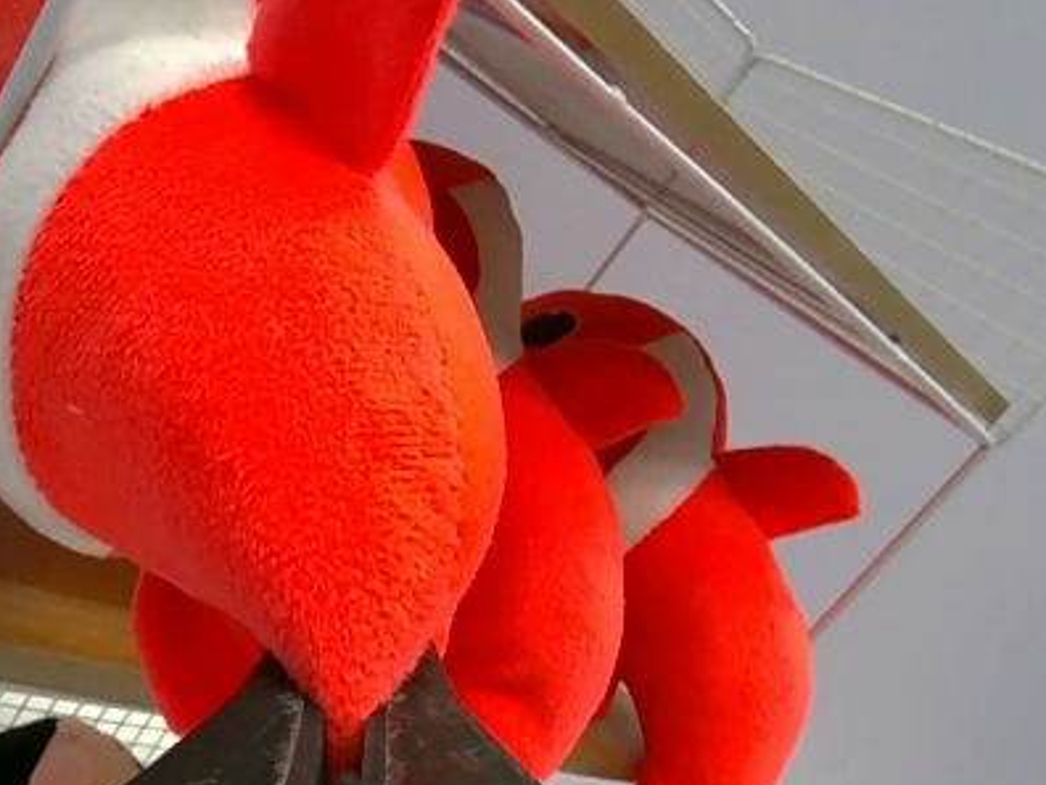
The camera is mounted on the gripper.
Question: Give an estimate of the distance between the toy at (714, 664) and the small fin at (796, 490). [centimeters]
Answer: approx. 6.4 cm

